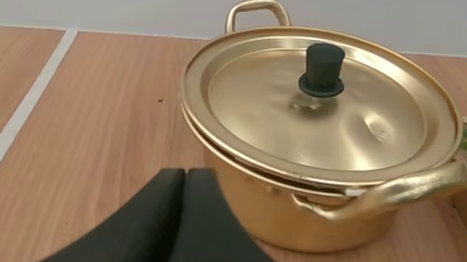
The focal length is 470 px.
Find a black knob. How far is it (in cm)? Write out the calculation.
Location: (320, 82)
Edges: (320, 97), (322, 44)
Apparent size = √((322 − 320)² + (97 − 44)²) = 53 px
Physical size ≈ 3.1 cm
Depth = focal length × physical size ÷ apparent size = 470 × 3.1 ÷ 53 = 27.5 cm
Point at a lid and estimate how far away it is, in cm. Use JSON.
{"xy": [311, 106], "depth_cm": 27.1}
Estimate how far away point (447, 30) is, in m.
0.495
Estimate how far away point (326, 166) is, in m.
0.235
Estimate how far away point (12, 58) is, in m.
0.431
